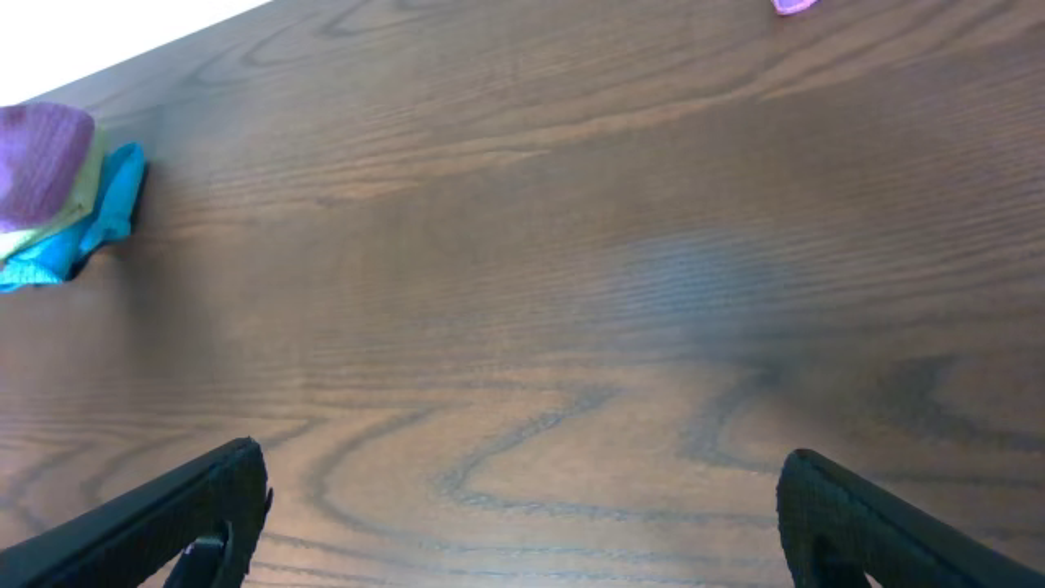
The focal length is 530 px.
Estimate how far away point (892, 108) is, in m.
0.31
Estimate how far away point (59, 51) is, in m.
0.73
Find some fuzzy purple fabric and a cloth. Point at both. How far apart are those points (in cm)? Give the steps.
Fuzzy purple fabric: at (44, 129), depth ≈ 49.5 cm
Cloth: at (41, 263), depth ≈ 50.7 cm
Offset across the image ≈ 12.7 cm
Depth offset = 50.7 - 49.5 = 1.2 cm
Total distance = sqrt(offset across the image^2 + depth offset^2) = sqrt(12.7^2 + 1.2^2) = 12.8 cm
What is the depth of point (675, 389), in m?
0.28
